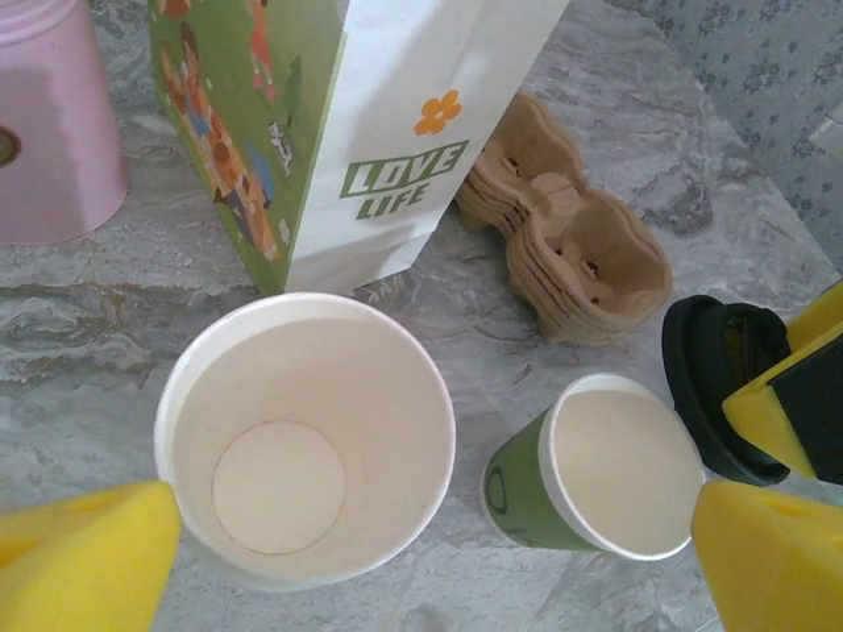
### Viewed from the camera, which direction does the lid at pixel (718, 382) move if it trades places with the taller lidless cup at pixel (303, 435): right or left?
left

### Taking min over x of the image's centre point and the lid at pixel (718, 382), which would be picked, the object or the centre?
the centre

### In the camera's view, which direction should the gripper travel to reach the taller lidless cup at pixel (303, 435), left or right?
left

